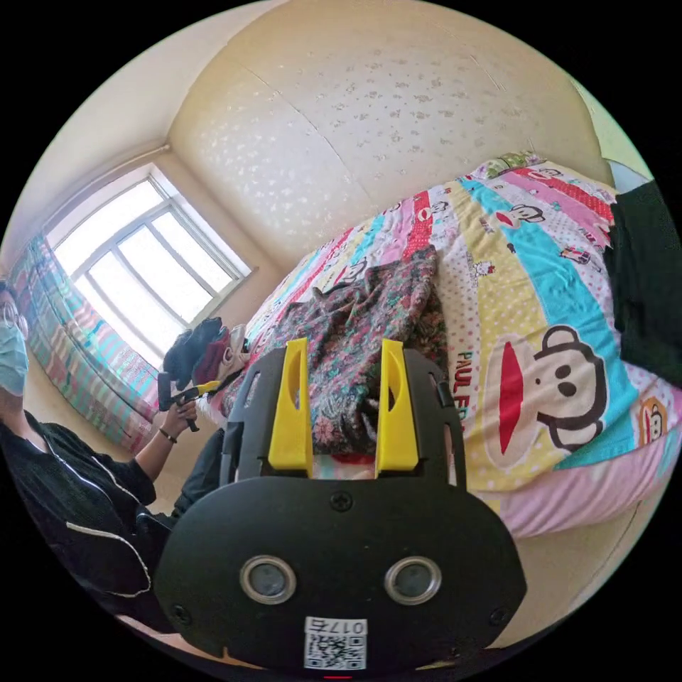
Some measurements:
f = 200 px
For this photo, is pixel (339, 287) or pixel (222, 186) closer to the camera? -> pixel (339, 287)
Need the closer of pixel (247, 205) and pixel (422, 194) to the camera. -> pixel (422, 194)
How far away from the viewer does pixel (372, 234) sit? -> roughly 112 centimeters
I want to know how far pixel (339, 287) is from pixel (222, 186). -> roughly 213 centimeters
